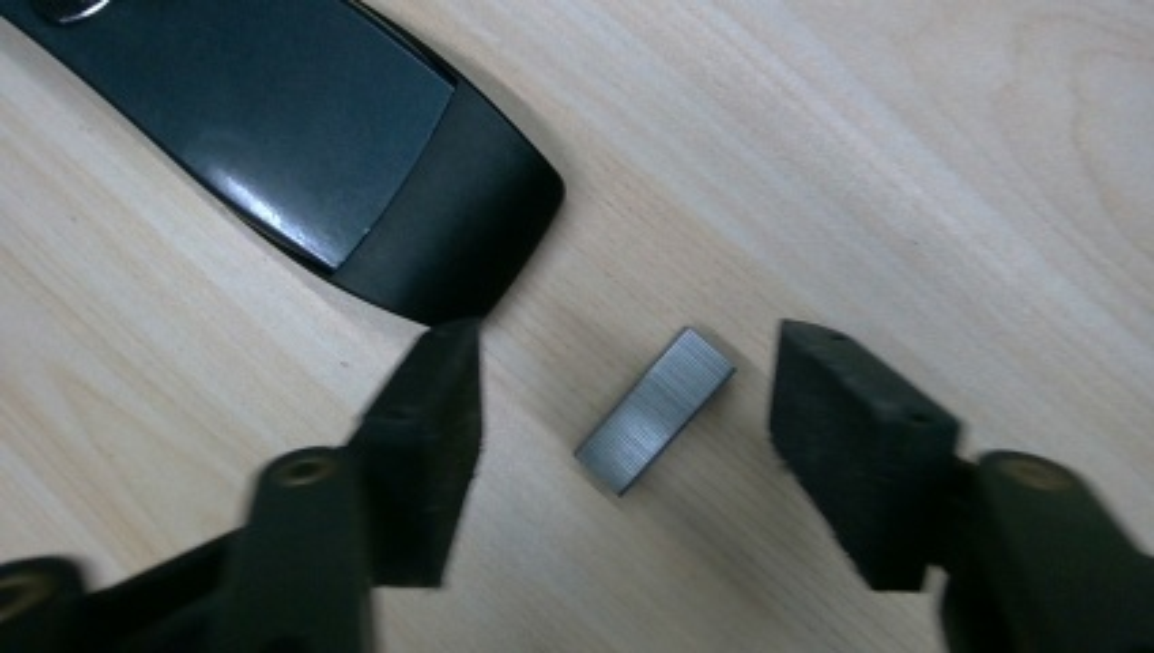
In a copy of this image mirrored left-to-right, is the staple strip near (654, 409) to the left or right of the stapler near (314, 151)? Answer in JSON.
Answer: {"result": "left"}
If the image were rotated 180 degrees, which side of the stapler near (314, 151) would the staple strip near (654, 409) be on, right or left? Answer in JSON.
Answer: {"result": "left"}
